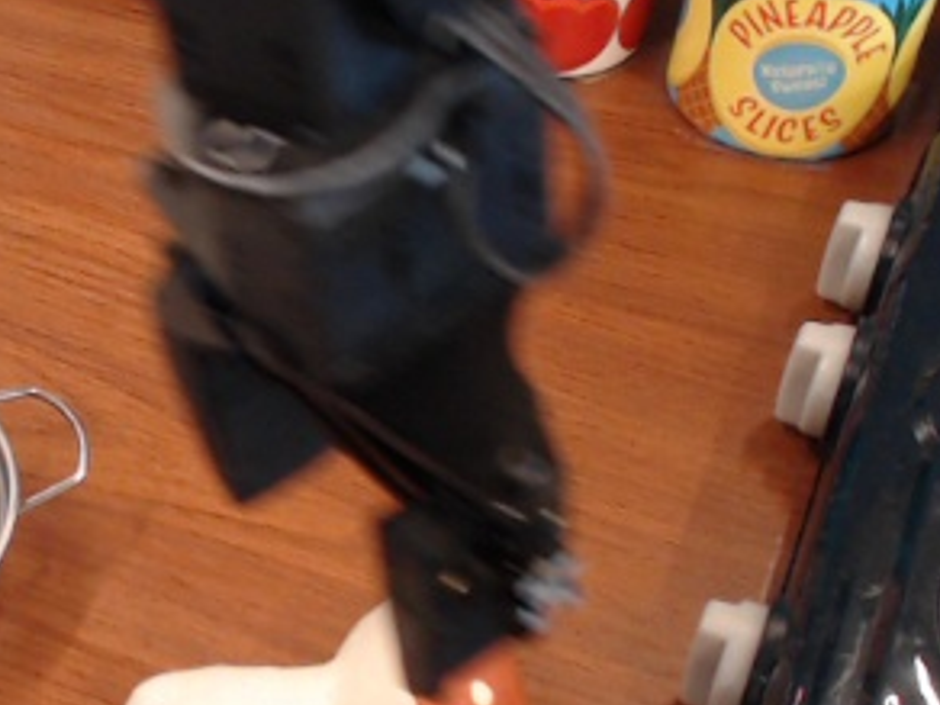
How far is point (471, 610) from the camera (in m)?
0.30
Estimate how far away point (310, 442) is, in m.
0.37
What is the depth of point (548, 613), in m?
0.33
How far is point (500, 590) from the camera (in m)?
0.30
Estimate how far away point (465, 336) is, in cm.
29.9
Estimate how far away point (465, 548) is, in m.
0.29
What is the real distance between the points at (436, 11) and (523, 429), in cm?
6.4
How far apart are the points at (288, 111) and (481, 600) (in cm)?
8.8
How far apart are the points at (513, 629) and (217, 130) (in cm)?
11.2
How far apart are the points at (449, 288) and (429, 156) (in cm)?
2.7
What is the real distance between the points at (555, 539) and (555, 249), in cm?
4.7
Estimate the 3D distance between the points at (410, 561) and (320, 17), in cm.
8.8
